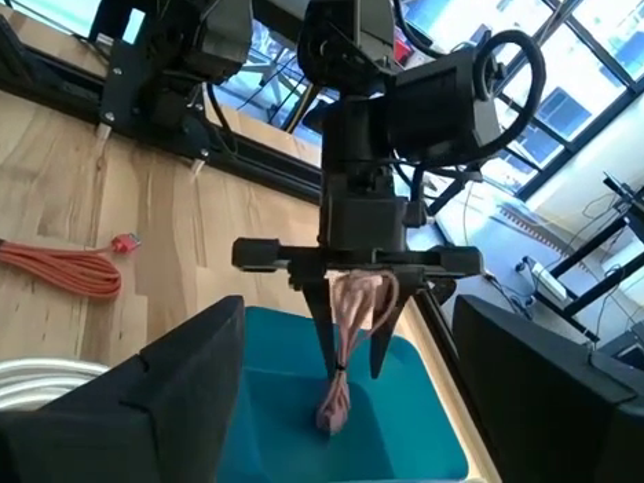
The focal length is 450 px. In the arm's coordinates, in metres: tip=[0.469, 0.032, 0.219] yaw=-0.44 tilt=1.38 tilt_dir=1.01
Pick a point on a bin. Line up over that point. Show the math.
Bin: at (409, 428)
Where the gripper would land: below the image
Gap right in the image ≈ 0.201 m
Gap up in the image ≈ 0.146 m
Image right, in the arm's axes = (cos(yaw), sin(yaw)) = (cos(-0.44), sin(-0.44)) = (0.905, -0.426)
Image up, in the arm's axes = (-sin(yaw), cos(yaw)) = (0.426, 0.905)
Move = gap right × image right + gap up × image up = 0.201 × (0.905, -0.426) + 0.146 × (0.426, 0.905) = (0.244, 0.047) m
New position = tip + move = (0.469, 0.032) + (0.244, 0.047) = (0.713, 0.079) m
Length of the move = √(0.244² + 0.047²) = 0.248 m
Already lined up (within 0.02 m)? 0.248 ≥ 0.02, so no
